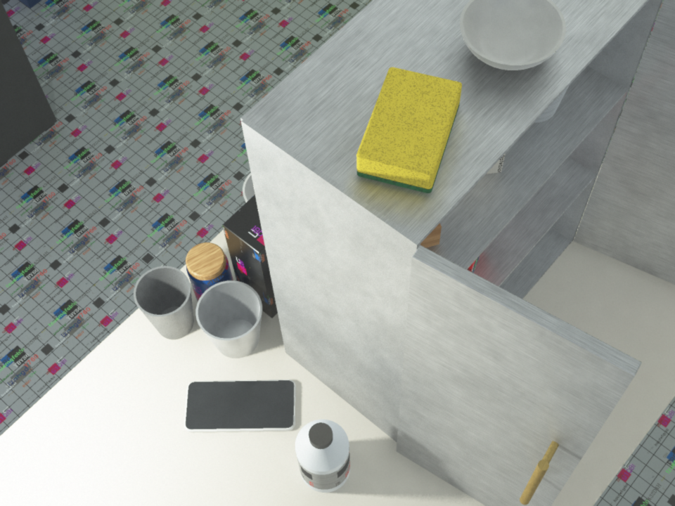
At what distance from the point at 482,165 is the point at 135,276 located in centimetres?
175.0

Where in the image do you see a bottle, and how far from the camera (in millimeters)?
(323,455), 1162 millimeters

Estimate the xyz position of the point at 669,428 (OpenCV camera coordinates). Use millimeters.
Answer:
(787, 416, 2219)

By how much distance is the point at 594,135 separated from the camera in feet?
4.006

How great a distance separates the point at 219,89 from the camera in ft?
9.096

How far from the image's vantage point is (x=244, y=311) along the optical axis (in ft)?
4.472

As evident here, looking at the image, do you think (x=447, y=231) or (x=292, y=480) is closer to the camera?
(x=447, y=231)

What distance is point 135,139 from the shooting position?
269.0 cm

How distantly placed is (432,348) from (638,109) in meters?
0.435

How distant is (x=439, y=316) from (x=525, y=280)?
1.838ft

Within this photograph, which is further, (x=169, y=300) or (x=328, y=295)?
(x=169, y=300)

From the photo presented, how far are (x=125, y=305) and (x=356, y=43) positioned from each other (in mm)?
1634

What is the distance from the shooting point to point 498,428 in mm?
1001

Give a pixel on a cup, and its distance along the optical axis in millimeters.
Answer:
(230, 318), 1377 millimeters

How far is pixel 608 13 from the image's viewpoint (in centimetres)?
94.1

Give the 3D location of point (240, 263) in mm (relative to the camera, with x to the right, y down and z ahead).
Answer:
(-136, 15, 1305)

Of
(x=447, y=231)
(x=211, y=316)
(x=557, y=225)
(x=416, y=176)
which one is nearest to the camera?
(x=416, y=176)

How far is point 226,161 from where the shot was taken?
2641mm

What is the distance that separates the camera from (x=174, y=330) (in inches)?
52.68
